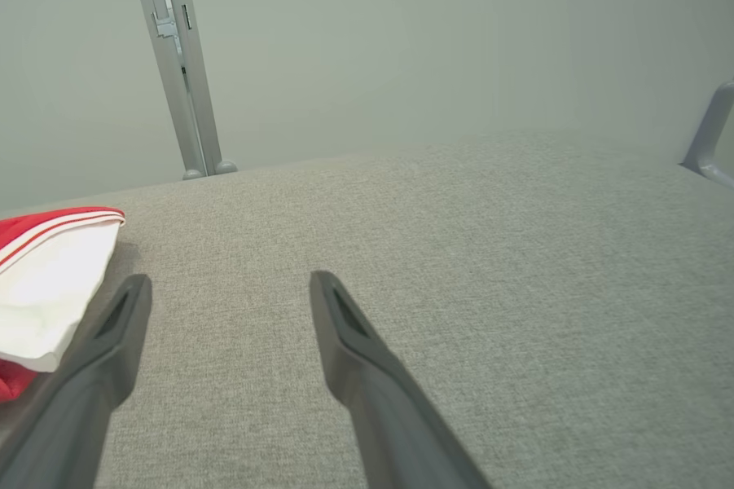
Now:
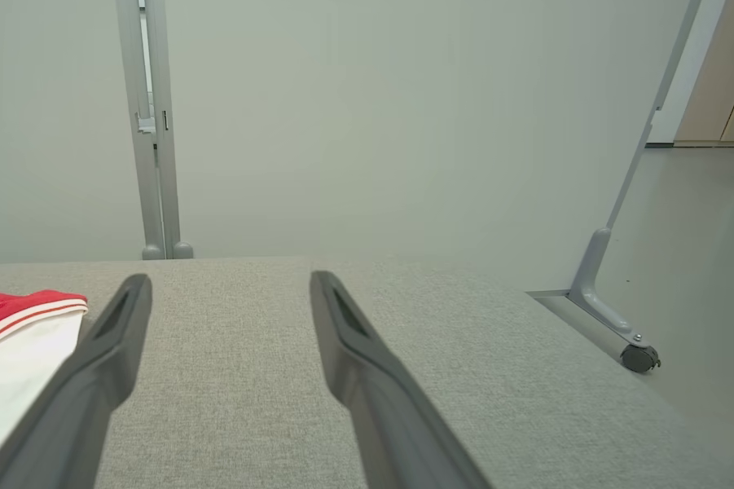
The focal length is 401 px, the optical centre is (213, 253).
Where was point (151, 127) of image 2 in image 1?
[172, 31]
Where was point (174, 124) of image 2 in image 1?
[198, 22]
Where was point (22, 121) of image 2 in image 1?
[30, 46]
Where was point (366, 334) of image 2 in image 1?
on the gripper
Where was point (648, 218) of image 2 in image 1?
out of view
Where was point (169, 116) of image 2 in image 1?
[191, 12]
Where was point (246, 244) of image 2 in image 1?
[295, 154]
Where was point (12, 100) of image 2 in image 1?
[15, 23]
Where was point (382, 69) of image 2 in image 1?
out of view
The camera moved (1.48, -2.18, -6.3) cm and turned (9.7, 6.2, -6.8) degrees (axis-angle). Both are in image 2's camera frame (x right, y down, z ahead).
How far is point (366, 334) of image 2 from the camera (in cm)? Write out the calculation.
Same point in image 1: it moves with the camera, so can't triangulate
Depth by eye: about 8.6 cm
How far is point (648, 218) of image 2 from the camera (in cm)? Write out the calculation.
Same point in image 1: out of view, so can't triangulate
Depth by eye: about 88.8 cm
